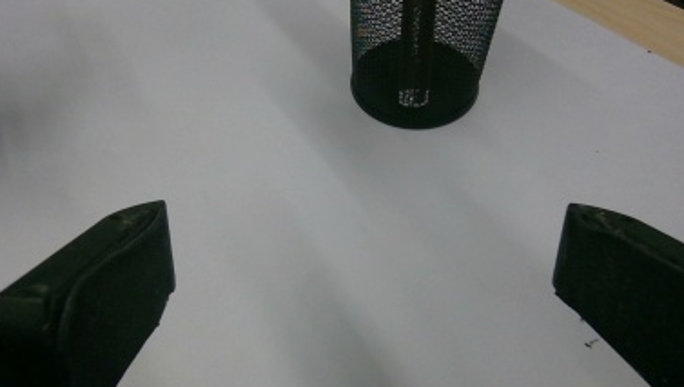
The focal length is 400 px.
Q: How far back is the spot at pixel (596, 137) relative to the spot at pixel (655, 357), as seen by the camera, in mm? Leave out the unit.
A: 161
